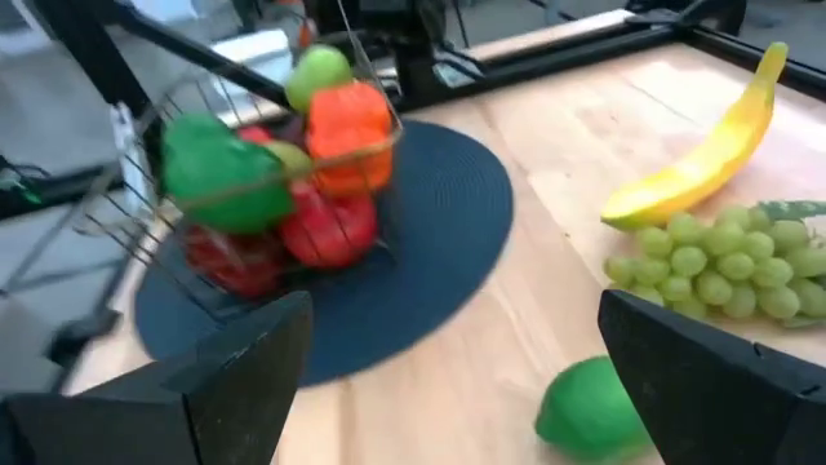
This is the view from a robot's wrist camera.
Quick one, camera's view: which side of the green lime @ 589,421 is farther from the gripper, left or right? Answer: right
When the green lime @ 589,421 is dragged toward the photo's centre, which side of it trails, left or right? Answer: right
